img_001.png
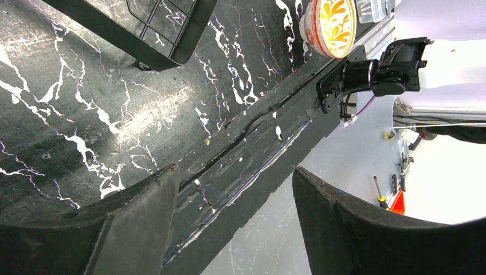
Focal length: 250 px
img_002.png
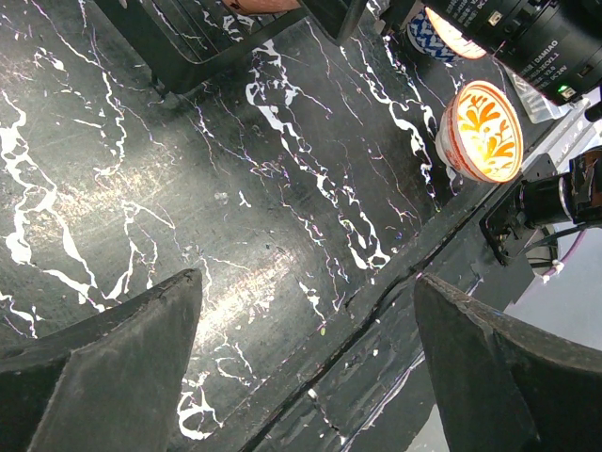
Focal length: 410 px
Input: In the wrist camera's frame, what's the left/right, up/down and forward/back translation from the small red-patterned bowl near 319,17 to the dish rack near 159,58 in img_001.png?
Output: Left 19 centimetres, down 11 centimetres, back 15 centimetres.
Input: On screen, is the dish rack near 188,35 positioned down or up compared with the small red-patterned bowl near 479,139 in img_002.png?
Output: Up.
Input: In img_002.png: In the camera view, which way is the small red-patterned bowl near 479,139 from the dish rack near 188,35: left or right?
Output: Right.
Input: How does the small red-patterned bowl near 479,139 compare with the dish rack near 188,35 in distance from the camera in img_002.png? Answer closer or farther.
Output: Farther.
